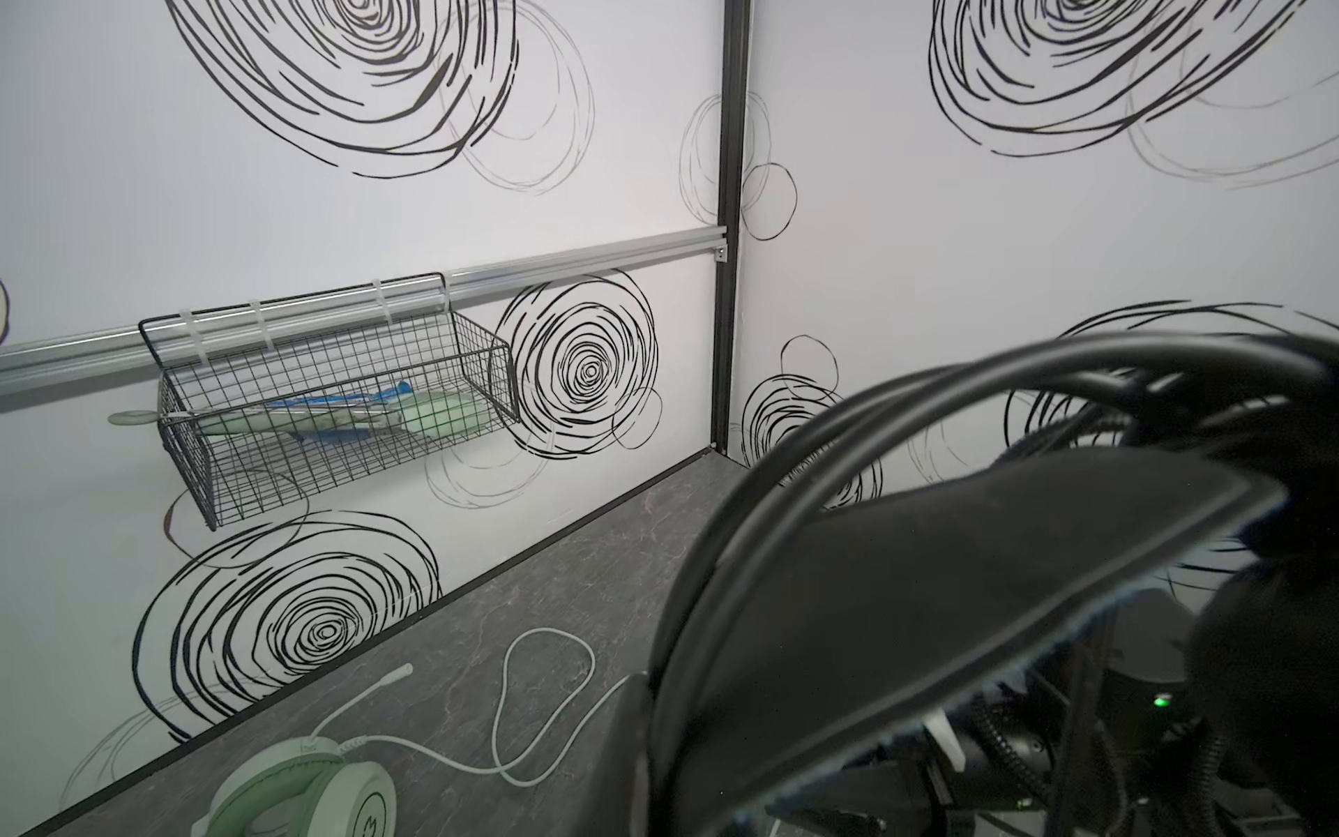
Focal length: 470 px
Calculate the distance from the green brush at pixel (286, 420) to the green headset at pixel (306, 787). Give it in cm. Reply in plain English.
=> The 3D distance between the green brush at pixel (286, 420) and the green headset at pixel (306, 787) comes to 30.7 centimeters.
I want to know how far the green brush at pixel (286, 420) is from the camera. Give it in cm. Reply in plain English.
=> Seen from the camera, the green brush at pixel (286, 420) lies at a depth of 37.0 centimeters.
